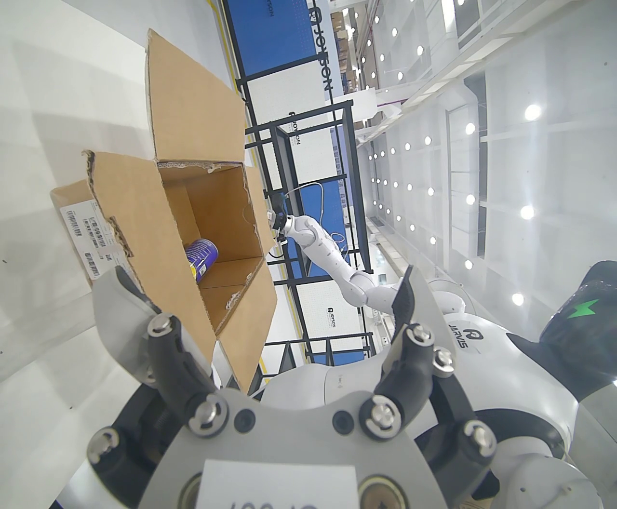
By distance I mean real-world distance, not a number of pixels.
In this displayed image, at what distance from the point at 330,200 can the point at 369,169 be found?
363.7 cm

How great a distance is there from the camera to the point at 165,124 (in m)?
0.237

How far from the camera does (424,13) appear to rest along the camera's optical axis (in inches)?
146.97

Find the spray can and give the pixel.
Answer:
[201, 255]

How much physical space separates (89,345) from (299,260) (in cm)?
103.2

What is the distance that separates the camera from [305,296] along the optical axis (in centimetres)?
375.5

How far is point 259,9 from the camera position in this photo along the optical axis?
8.387ft

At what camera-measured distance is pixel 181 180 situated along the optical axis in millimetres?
520

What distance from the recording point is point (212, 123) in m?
0.334

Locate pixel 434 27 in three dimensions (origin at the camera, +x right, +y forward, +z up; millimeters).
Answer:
(2456, 3697, 4075)

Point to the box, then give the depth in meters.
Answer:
(207,212), 0.553 meters

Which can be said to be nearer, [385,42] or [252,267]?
[252,267]

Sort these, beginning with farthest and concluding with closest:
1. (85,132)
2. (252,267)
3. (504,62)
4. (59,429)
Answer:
(504,62)
(252,267)
(85,132)
(59,429)

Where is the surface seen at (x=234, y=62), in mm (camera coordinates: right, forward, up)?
(-773, 2815, 2491)

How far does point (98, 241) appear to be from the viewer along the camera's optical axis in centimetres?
27.9

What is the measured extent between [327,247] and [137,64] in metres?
0.701

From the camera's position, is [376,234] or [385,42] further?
[376,234]

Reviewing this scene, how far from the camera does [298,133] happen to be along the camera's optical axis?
4.485ft

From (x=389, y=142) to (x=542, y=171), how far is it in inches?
132.94
